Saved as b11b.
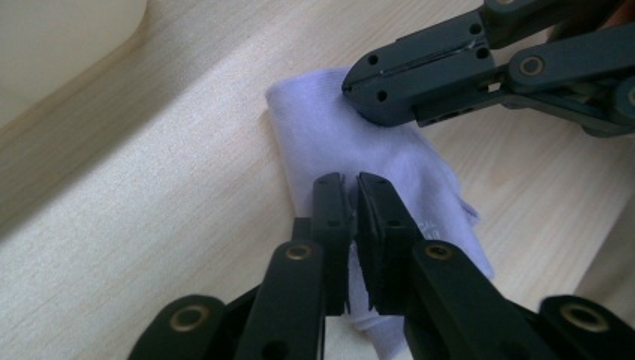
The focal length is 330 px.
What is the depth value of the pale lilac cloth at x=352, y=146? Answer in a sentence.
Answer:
The z-distance from the camera to the pale lilac cloth at x=352, y=146 is 93 mm.
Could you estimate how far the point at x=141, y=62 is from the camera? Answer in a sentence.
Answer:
Along the camera's viewing axis, the point at x=141, y=62 is 111 mm out.
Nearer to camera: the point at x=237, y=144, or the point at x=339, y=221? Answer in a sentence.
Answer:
Of the point at x=237, y=144 and the point at x=339, y=221, nearest the camera position is the point at x=339, y=221.
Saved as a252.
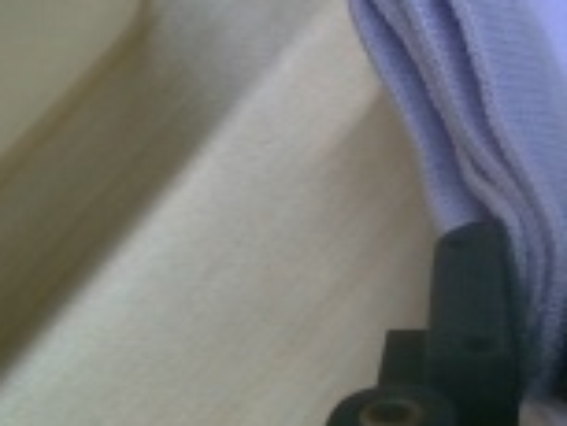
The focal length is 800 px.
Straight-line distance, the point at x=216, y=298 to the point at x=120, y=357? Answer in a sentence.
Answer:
Measured in 3D, the distance from the point at x=216, y=298 to the point at x=120, y=357 is 19 mm.
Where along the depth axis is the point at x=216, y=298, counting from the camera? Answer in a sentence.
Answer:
The camera sees the point at x=216, y=298 at a depth of 149 mm.
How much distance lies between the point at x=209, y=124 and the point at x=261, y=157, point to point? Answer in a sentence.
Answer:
The real-world distance between the point at x=209, y=124 and the point at x=261, y=157 is approximately 11 mm.
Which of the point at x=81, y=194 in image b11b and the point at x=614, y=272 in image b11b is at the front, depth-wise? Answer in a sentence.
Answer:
Looking at the point at x=81, y=194 in image b11b and the point at x=614, y=272 in image b11b, what sits nearer the lens is the point at x=81, y=194 in image b11b.
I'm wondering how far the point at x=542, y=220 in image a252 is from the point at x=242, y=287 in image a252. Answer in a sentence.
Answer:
The 3D distance between the point at x=242, y=287 in image a252 and the point at x=542, y=220 in image a252 comes to 65 mm.
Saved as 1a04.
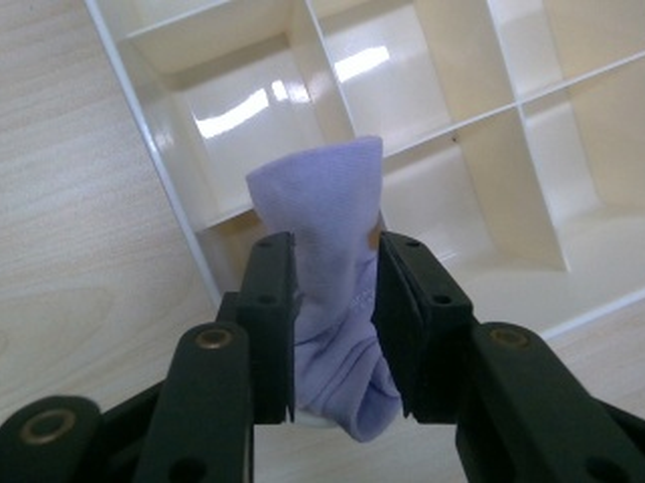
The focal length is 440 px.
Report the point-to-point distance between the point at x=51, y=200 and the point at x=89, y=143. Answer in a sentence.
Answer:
The point at x=51, y=200 and the point at x=89, y=143 are 28 mm apart.
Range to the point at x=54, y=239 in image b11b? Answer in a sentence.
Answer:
The point at x=54, y=239 in image b11b appears at a camera distance of 99 mm.
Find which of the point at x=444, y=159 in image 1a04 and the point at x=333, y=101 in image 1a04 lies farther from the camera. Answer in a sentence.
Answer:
Ranking the point at x=444, y=159 in image 1a04 and the point at x=333, y=101 in image 1a04 by depth, the farther comes out as the point at x=444, y=159 in image 1a04.
